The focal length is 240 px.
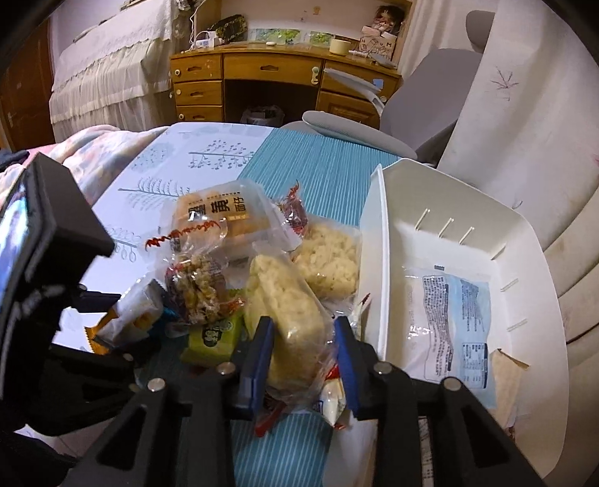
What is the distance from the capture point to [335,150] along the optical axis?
14.44 inches

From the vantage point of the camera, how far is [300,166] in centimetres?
32.8

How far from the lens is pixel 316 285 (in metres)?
0.19

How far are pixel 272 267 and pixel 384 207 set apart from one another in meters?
0.09

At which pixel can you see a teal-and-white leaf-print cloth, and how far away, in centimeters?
(210, 165), 31.2 centimeters

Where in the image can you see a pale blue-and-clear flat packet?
[449, 324]

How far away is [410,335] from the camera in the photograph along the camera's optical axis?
16.8cm

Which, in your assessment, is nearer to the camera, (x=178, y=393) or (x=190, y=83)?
(x=178, y=393)

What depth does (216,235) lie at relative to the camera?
0.18 meters

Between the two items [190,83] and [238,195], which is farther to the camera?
[190,83]

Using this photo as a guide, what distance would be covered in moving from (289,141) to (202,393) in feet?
1.24

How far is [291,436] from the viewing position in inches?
5.37

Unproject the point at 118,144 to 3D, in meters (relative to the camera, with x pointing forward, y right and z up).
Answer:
(0.550, -0.582, 0.333)

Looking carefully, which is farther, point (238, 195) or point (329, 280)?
point (238, 195)

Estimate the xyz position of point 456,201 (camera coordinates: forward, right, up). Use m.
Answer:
(0.232, 0.184, 0.053)

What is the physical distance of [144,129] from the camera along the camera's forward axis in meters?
1.09

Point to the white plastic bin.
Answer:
[384,242]

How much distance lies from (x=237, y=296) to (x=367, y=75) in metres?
1.08

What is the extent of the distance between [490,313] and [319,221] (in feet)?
0.70

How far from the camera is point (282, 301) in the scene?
130mm
